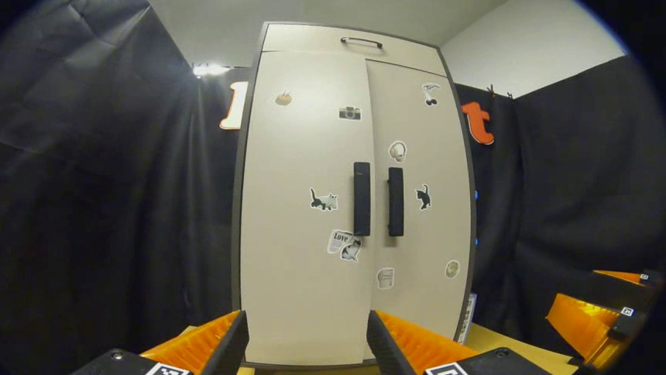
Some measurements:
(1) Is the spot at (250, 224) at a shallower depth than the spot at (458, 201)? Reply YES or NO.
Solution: YES
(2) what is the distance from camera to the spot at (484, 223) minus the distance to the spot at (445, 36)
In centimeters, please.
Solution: -54.5
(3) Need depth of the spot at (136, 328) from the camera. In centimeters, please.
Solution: 45.1
